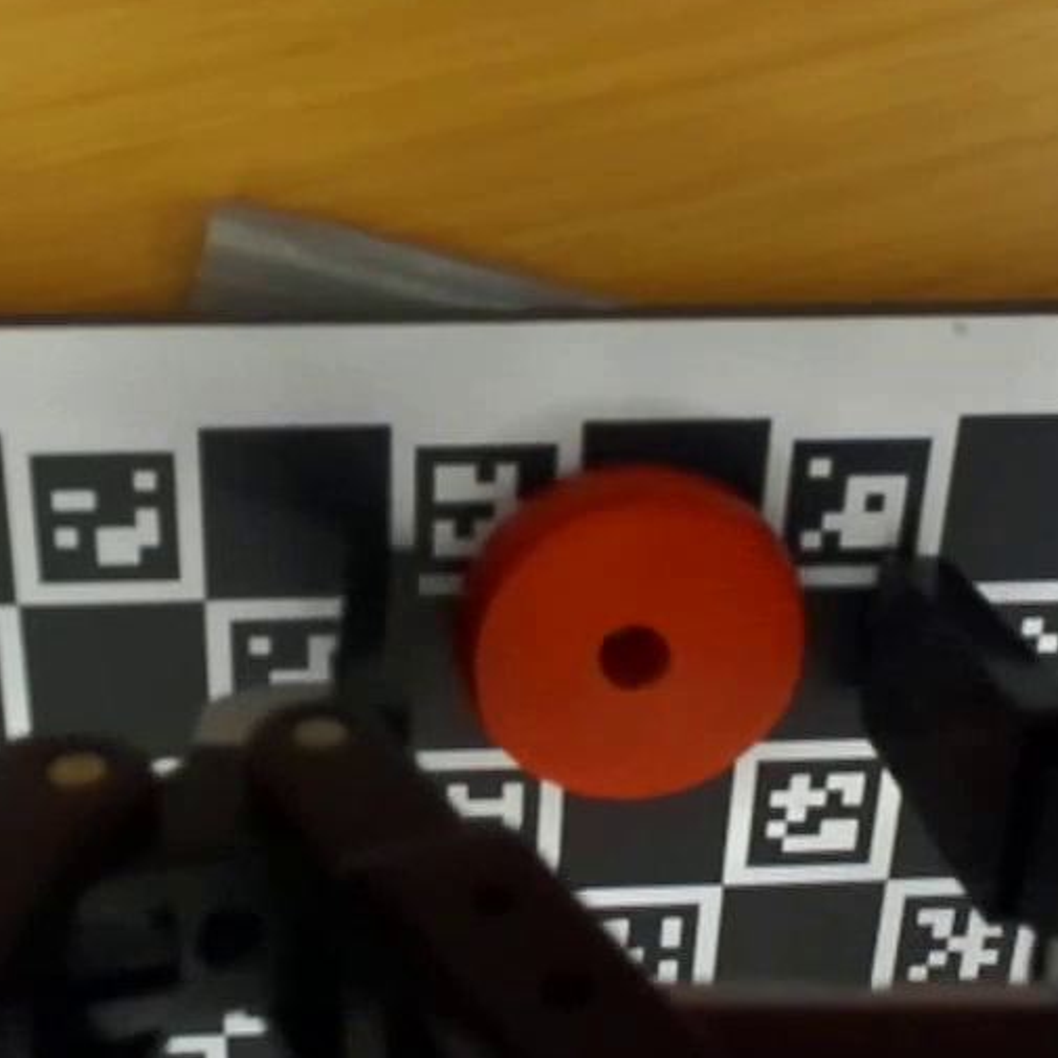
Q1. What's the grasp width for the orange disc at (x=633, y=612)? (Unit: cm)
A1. Approx. 3.5 cm

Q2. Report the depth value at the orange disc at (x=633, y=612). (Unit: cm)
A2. Approx. 15.6 cm

